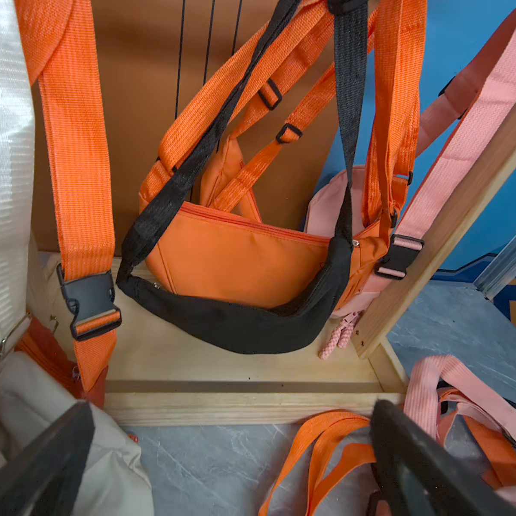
side-to-side offset of the pale wooden rack seen at (175, 380) from fingertips
Give it in centimeters.
Answer: Left by 8.3 cm.
How far forward must the end effector still travel before its fingertips come level with the waist bag seen at (256, 282) (centimeters)?
Answer: About 26.8 cm.
Does aligning the hand with the orange strap seen at (55, 22) involve moving right? Reply YES or NO.
Answer: NO.
left/right distance from the fingertips to the waist bag seen at (256, 282)
Give it in centimeters.
Answer: Right by 2.9 cm.
How far forward must the end effector still travel before its fingertips come level with the pale wooden rack seen at (175, 380) (centimeters)?
Answer: About 22.7 cm.
